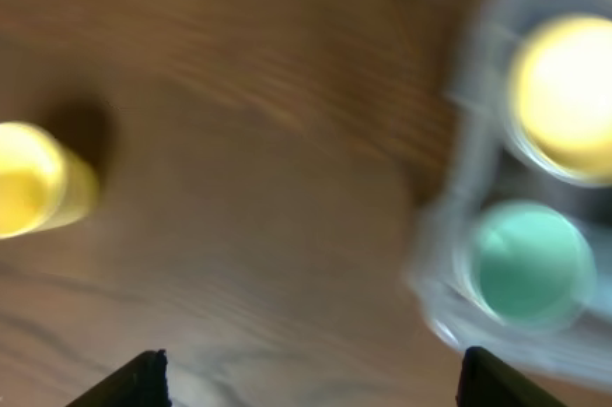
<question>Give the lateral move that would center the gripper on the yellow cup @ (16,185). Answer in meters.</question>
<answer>Left: 0.229 meters</answer>
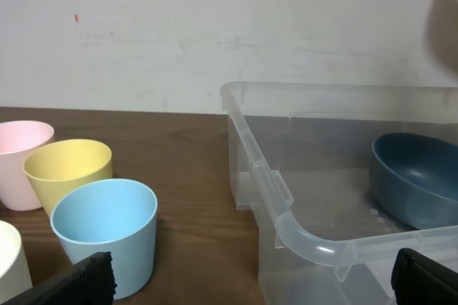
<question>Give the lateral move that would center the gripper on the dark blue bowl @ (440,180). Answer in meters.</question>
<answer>Right: 0.282 meters</answer>
